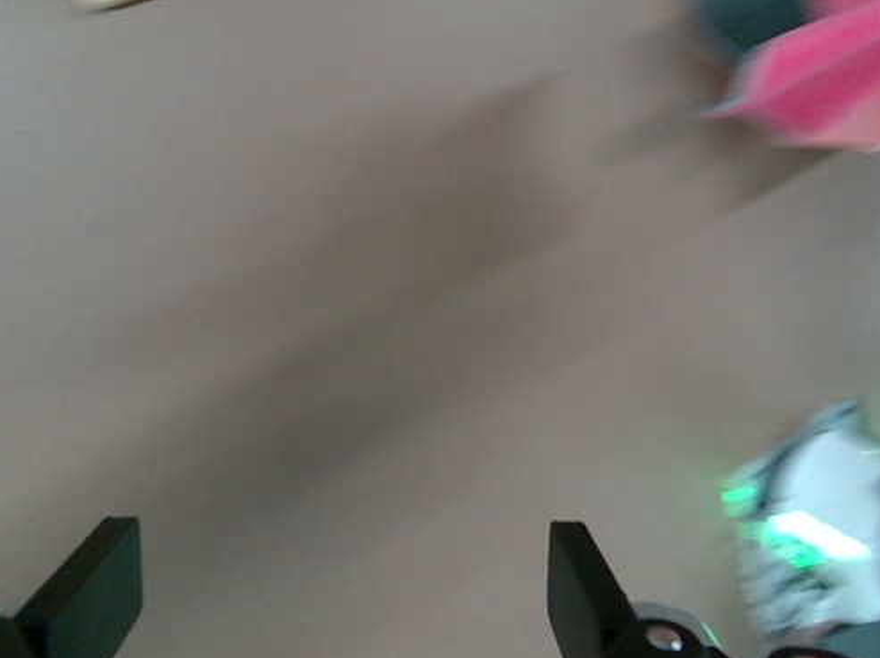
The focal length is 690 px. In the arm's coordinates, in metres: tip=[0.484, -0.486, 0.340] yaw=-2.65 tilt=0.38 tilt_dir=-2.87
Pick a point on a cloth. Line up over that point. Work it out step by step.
Cloth: pixel (868, 52)
Where the gripper would land: (194, 286)
Error right in the picture ≈ 0.314 m
Error up in the picture ≈ 0.136 m
Picture right, in the arm's axes = (cos(yaw), sin(yaw)) = (cos(-2.65), sin(-2.65)) = (-0.882, -0.472)
Picture up, in the arm's axes = (-sin(yaw), cos(yaw)) = (0.472, -0.882)
Move = error right × picture right + error up × picture up = 0.314 × (-0.882, -0.472) + 0.136 × (0.472, -0.882) = (-0.213, -0.268) m
Goal = tip + move = (0.484, -0.486) + (-0.213, -0.268) = (0.271, -0.754) m
Distance to move = √((-0.213)² + (-0.268)²) = 0.342 m
Lined up to begin with (within 0.02 m)? 0.342 ≥ 0.02, so no
